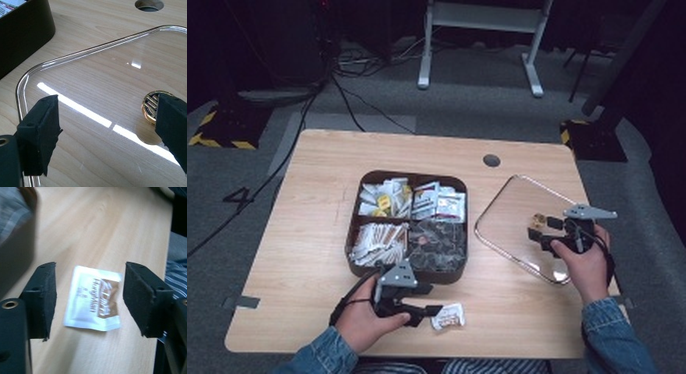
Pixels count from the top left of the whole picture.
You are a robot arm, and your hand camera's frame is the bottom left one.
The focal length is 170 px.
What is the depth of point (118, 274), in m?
0.200
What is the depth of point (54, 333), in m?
0.145
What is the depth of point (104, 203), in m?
0.276
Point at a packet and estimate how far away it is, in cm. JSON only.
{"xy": [93, 298], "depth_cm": 17.2}
